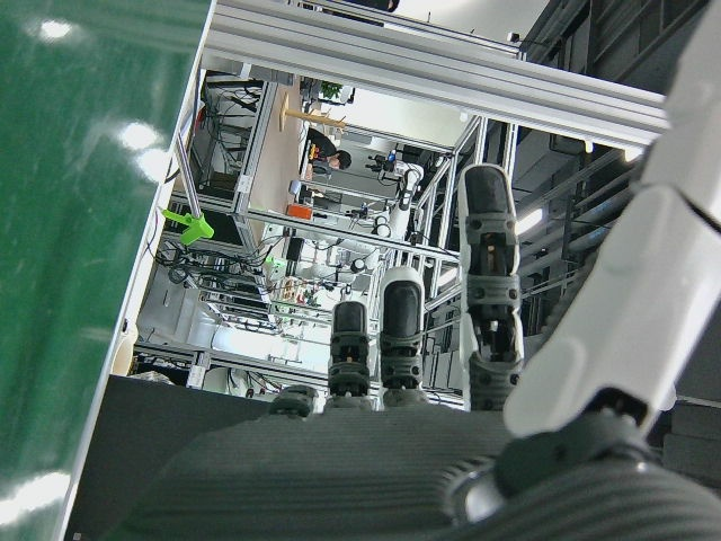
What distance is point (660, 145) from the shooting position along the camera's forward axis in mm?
90

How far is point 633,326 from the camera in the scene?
85 millimetres

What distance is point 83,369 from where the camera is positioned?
244mm

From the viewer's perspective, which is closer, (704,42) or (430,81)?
(704,42)

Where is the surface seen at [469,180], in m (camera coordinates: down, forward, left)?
(-0.035, 0.196, -0.040)

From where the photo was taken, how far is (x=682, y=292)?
0.08m

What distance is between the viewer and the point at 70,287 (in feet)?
0.69

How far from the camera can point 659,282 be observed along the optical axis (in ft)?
0.28

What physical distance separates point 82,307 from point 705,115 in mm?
232

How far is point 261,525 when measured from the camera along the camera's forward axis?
8.9 cm

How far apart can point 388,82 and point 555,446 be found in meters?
0.49

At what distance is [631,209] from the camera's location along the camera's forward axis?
0.09 metres

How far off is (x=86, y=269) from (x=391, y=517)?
18.8 centimetres

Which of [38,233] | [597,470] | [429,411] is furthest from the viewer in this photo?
[38,233]

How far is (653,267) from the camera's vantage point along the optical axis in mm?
85

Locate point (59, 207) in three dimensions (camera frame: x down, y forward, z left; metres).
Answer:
(-0.024, 0.189, 0.110)

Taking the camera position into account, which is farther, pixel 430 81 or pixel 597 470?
pixel 430 81

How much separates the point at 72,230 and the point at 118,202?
4.1cm

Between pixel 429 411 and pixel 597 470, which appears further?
pixel 429 411

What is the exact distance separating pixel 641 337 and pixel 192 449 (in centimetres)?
8.7

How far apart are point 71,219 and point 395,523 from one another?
0.17 m

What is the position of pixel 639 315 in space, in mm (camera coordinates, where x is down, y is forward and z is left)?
(7, 84, -45)

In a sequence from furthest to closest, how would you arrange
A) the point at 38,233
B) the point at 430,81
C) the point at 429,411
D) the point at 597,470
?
the point at 430,81 → the point at 38,233 → the point at 429,411 → the point at 597,470
